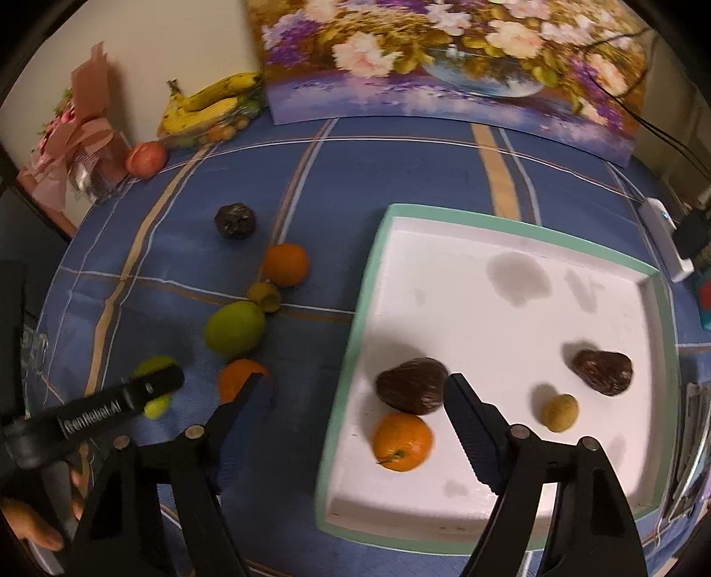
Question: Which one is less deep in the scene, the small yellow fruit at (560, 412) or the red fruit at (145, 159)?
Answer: The small yellow fruit.

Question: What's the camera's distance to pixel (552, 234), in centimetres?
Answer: 17.1 cm.

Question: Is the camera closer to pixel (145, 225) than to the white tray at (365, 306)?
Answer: No.

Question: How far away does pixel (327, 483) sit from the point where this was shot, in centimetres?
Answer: 13.2 cm.

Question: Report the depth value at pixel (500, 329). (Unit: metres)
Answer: 0.174 m.

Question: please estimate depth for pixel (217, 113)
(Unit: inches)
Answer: 12.0 in.

